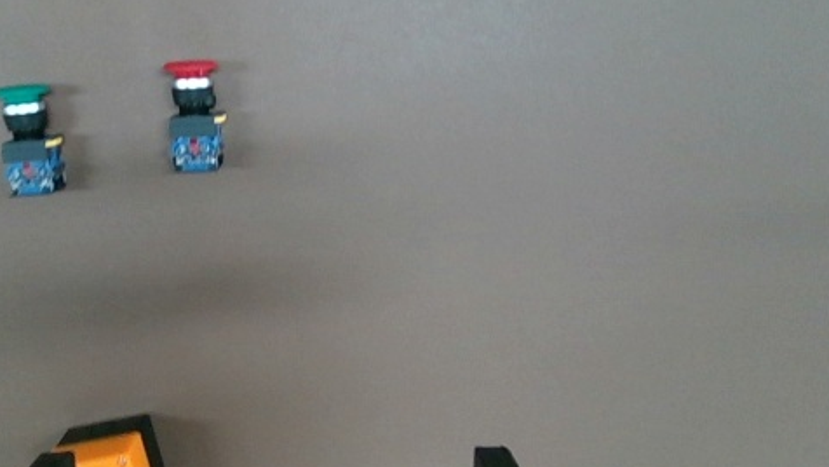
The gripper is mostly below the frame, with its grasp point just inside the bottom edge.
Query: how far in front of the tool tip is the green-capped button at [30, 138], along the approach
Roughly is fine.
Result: Roughly 33 centimeters
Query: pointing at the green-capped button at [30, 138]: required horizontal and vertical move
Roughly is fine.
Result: Left by 20 centimeters, up by 8 centimeters
